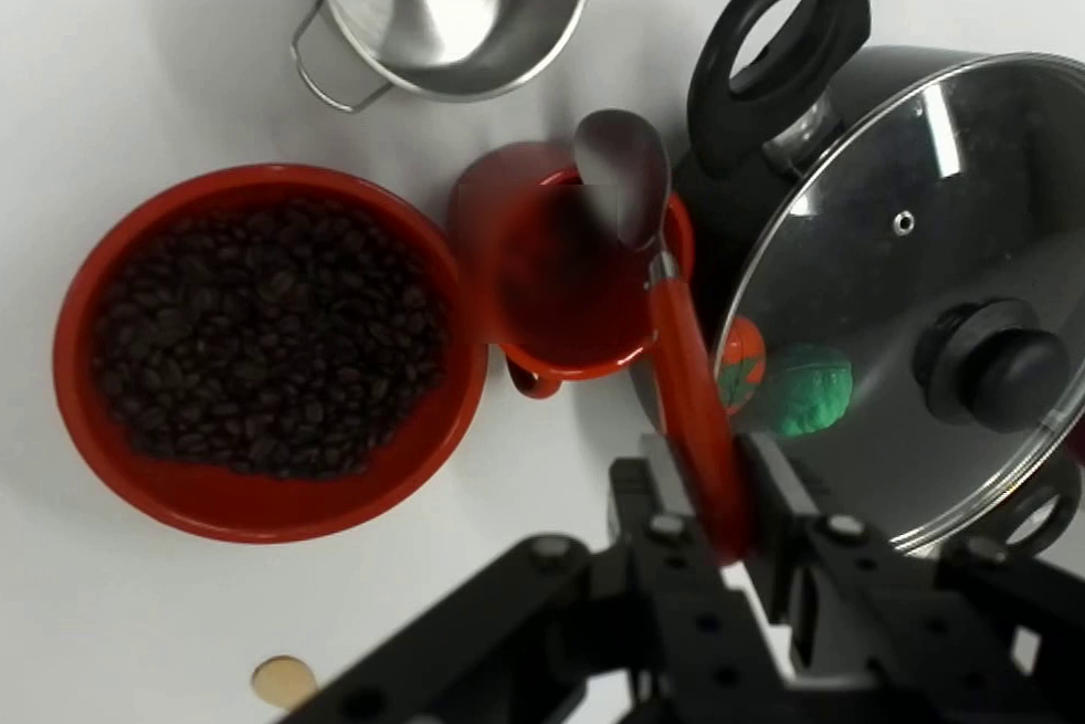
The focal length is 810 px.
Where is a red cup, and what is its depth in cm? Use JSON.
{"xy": [557, 294], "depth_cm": 34.4}
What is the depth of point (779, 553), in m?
0.132
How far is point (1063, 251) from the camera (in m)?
0.407
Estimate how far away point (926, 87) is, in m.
0.293
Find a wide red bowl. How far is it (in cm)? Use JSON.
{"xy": [228, 506], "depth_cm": 33.6}
